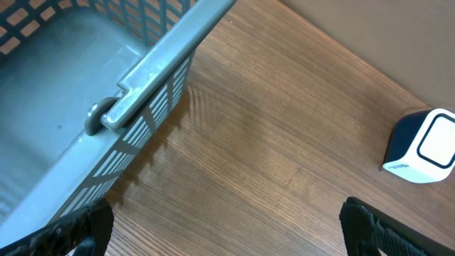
**Question:** quick check: the grey plastic basket @ (75,56) left or right of the tool tip
**Answer:** Left.

**Question:** Would the hand remain short of the grey plastic basket @ (75,56) following a 10 cm forward move along its axis? Yes or no?
**Answer:** Yes.

**Question:** On the wrist camera, does the arm need to shift up or down to be pointed dead at the grey plastic basket @ (75,56)?
**Answer:** Up.

